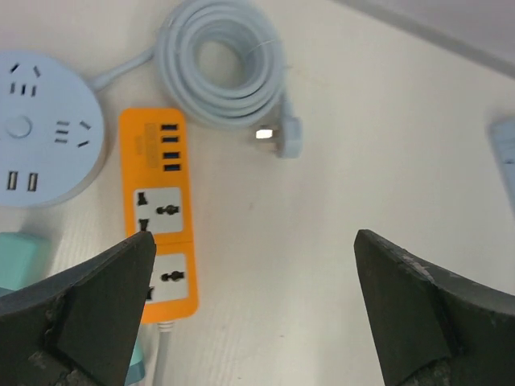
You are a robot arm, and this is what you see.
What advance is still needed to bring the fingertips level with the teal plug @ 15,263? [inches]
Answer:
1.0
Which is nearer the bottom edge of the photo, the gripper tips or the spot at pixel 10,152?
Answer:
the gripper tips
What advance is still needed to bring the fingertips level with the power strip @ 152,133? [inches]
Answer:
4.7
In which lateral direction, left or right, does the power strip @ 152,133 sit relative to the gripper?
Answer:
left
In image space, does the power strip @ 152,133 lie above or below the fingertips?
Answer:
above
